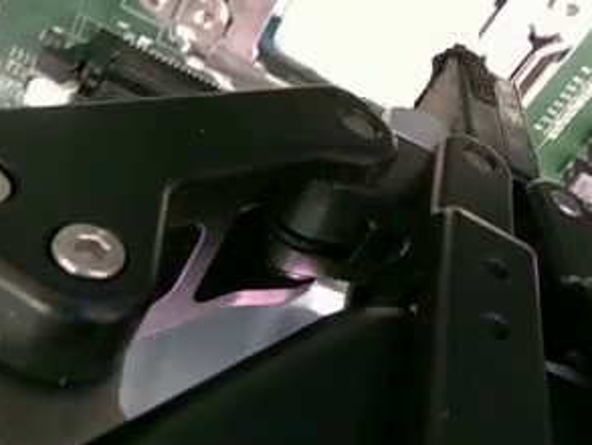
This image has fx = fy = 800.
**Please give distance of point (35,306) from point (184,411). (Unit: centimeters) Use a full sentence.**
Point (184,411) lies at a distance from point (35,306) of about 1.6 centimeters.

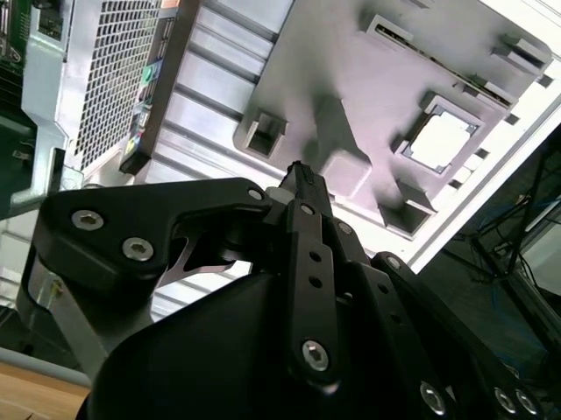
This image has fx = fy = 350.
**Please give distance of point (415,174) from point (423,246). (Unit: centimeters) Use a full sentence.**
Point (423,246) lies at a distance from point (415,174) of about 10.3 centimeters.

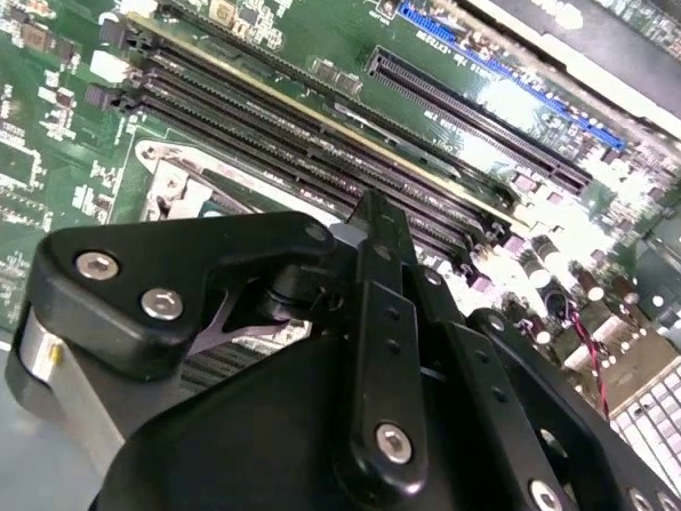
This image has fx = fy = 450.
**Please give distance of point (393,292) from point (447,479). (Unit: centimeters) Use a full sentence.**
Point (447,479) lies at a distance from point (393,292) of about 4.4 centimeters.

